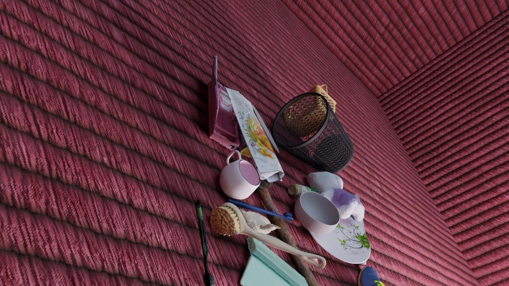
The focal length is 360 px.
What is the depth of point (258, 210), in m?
0.876
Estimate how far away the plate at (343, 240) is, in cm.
110.9
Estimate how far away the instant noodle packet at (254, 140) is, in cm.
97.1
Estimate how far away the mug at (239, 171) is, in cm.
87.1
